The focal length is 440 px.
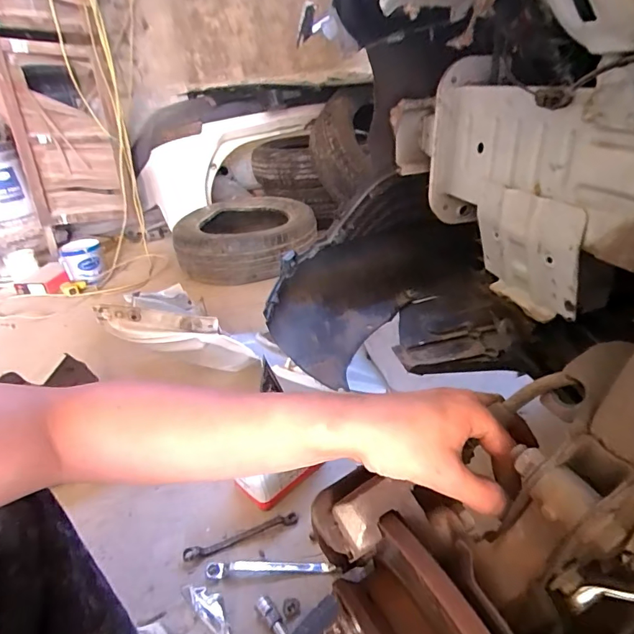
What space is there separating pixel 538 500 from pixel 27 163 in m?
2.290

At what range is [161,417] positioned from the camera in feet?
1.051

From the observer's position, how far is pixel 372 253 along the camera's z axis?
943 millimetres

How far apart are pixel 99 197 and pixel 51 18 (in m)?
0.703

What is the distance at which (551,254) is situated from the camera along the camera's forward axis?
545 millimetres

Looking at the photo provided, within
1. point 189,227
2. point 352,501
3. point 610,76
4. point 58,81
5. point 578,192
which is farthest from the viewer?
point 58,81

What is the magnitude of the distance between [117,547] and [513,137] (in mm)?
908

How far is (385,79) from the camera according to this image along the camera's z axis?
0.890 metres

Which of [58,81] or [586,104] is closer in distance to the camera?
[586,104]

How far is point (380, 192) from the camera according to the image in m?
0.865

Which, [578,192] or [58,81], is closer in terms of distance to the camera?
[578,192]

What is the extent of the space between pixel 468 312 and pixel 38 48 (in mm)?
1892

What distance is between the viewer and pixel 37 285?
1.796 meters

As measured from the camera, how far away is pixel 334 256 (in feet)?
3.026

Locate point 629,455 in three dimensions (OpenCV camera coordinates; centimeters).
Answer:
(17.4, 7.7, 24.6)

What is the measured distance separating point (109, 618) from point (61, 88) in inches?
91.79

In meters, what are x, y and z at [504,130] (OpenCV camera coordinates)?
(0.250, -0.248, 0.590)

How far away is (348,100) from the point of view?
208.2 cm

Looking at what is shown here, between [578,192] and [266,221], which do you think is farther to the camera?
[266,221]

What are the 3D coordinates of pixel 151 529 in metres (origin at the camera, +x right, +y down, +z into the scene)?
(-0.302, 0.388, 0.807)

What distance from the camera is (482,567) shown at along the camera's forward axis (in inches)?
10.46

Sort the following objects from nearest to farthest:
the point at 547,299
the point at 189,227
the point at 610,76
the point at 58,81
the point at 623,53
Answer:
1. the point at 623,53
2. the point at 610,76
3. the point at 547,299
4. the point at 189,227
5. the point at 58,81

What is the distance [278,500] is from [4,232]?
1.924 metres
